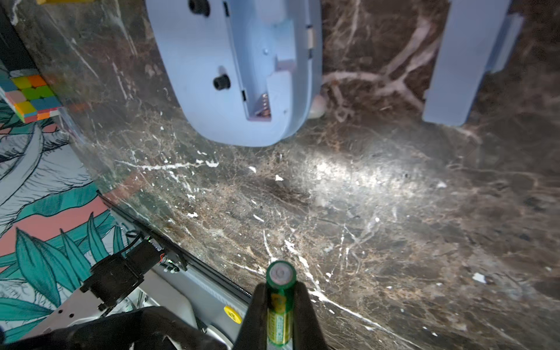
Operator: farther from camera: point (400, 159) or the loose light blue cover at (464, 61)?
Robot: Point (400, 159)
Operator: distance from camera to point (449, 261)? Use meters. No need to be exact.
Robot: 0.13 m
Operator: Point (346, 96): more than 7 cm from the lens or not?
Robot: Yes
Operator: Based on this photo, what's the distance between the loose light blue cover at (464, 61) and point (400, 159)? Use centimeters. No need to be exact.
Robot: 5 cm
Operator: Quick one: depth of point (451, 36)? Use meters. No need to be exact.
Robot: 0.08 m
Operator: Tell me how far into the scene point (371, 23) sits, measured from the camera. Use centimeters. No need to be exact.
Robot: 9 cm
